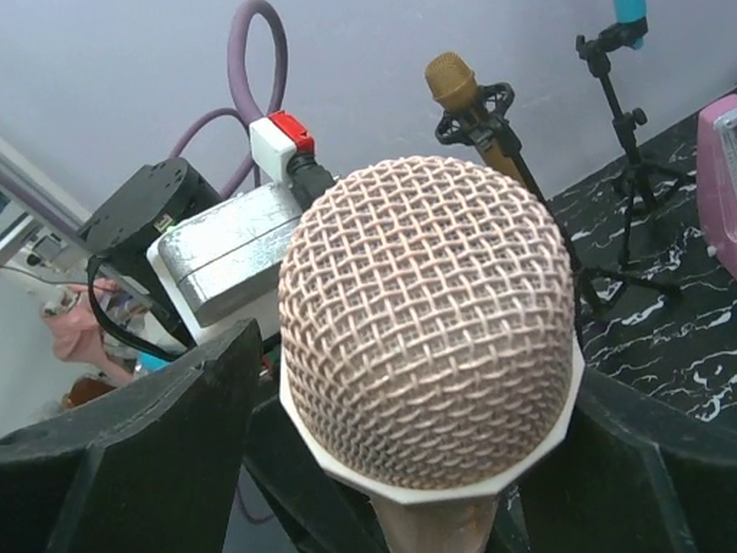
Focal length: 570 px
Question: whats the distance to the microphone @ [432, 367] from the gripper fingers
Answer: approximately 7.3 centimeters

